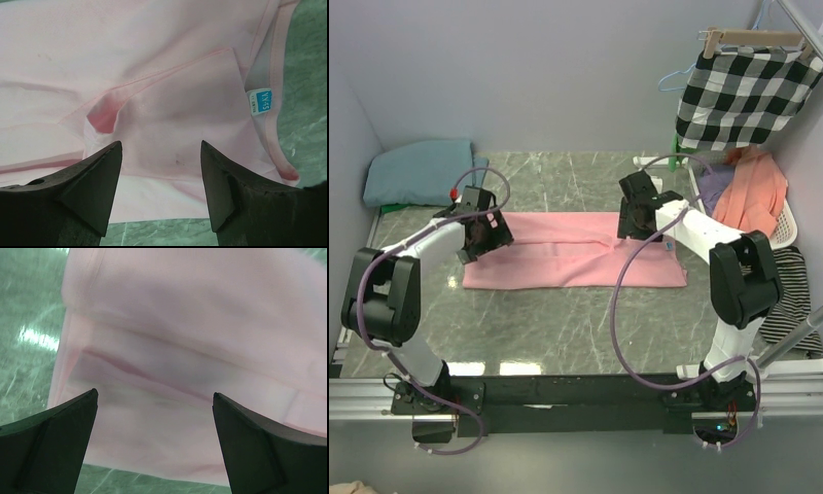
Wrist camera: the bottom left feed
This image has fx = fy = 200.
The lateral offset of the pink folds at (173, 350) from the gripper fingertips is 0.6 inches to the right.
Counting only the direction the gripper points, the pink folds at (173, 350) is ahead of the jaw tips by 1.8 inches.
